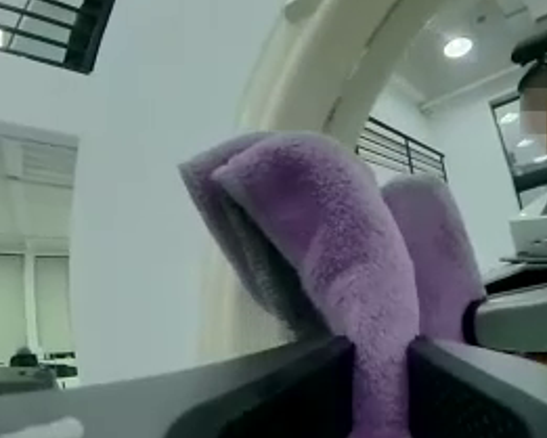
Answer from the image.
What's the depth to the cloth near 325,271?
4.4 inches
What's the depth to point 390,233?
4.2 inches
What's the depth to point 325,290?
4.4 inches
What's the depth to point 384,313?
4.0 inches
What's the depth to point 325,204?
4.4 inches
